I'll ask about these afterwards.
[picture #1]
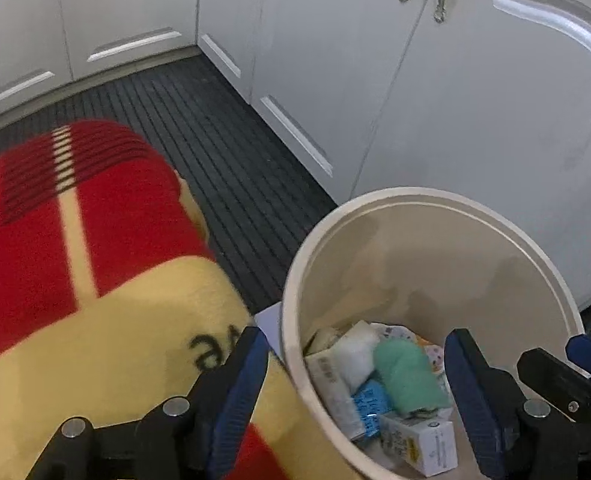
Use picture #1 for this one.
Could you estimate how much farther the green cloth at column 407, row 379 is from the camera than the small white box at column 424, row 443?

About 3.1 in further away.

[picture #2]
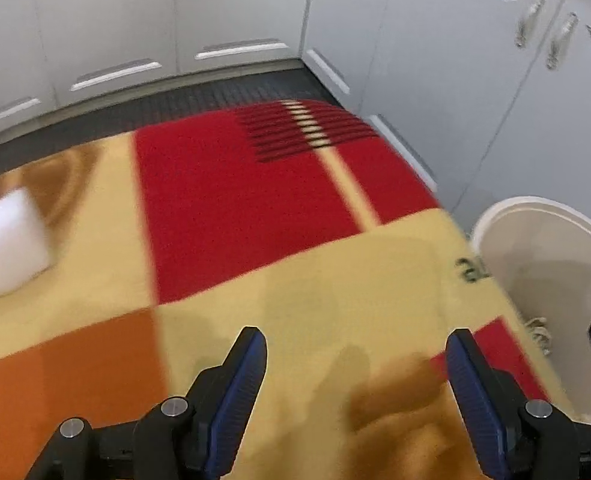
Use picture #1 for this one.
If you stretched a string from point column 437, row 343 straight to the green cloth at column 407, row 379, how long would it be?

Roughly 4.5 in.

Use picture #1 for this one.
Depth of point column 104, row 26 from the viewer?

Looks like 36.7 in.

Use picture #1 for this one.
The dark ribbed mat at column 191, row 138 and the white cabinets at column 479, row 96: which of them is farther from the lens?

The dark ribbed mat, I'd say.

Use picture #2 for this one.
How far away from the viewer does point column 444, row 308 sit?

7.4 in, roughly.

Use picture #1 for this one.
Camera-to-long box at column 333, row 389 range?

14.5 in from the camera.

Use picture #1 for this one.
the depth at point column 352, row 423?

13.7 in, roughly.

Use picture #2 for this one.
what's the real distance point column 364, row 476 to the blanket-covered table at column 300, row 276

Straight line: 4.2 in.

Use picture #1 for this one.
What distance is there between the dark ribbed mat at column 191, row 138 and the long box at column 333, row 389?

I'd say 31.9 in.

